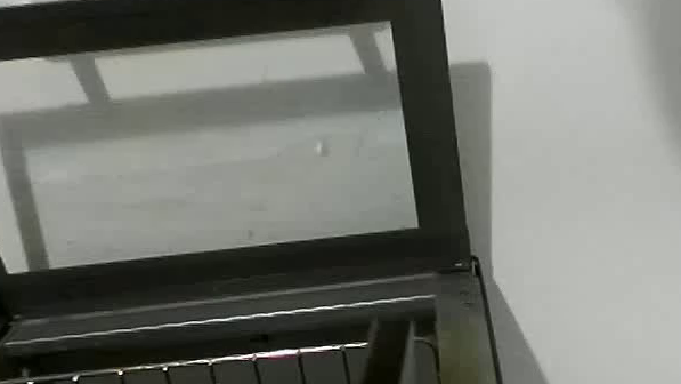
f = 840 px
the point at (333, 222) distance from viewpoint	533 millimeters.
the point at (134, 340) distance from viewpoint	514 millimeters.
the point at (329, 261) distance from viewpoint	509 millimeters.
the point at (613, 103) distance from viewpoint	492 millimeters.
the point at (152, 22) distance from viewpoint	458 millimeters.
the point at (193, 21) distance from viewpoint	455 millimeters.
